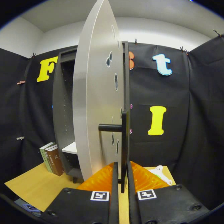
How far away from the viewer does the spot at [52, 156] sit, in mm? It's about 552 mm away.
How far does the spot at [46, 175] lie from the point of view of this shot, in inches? 20.6 in, roughly.
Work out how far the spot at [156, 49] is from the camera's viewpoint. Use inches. The spot at [156, 49] sits about 31.0 in away.
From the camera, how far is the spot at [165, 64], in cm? Looks like 78.9 cm.
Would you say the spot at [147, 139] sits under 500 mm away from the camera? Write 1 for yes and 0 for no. 0
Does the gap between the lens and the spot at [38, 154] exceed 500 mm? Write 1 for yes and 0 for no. 1
